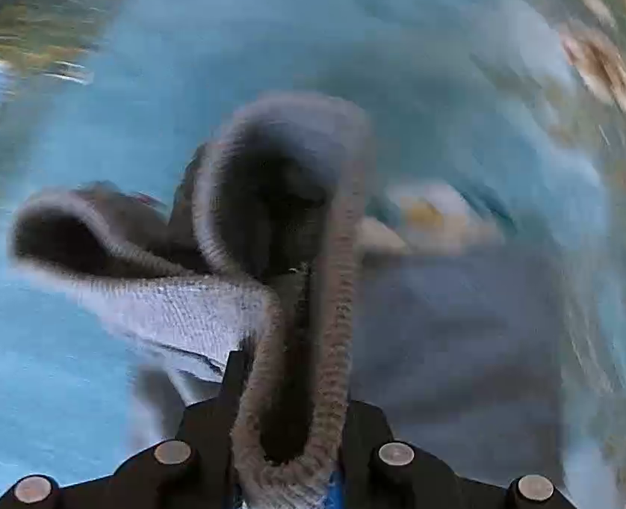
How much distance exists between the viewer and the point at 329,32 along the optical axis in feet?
1.596

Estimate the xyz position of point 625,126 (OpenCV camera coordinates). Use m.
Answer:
(0.418, -0.163, 0.490)

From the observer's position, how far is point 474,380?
33.5cm

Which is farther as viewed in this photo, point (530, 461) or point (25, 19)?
point (25, 19)

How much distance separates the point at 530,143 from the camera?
0.450 metres

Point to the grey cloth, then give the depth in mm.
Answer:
(456, 339), 348 mm

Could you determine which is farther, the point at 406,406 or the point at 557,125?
the point at 557,125

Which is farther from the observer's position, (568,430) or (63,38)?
(63,38)

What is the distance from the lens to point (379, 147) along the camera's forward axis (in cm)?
42.2

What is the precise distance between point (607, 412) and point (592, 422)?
22 millimetres

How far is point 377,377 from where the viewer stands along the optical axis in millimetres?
328

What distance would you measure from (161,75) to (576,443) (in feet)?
1.729

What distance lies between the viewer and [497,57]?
50.4cm

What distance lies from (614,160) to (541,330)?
261 mm

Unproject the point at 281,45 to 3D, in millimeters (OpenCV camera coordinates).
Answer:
(-32, -230, 468)

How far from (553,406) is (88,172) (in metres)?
0.453

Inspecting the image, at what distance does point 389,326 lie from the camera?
0.346 m

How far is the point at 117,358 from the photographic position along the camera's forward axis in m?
0.313
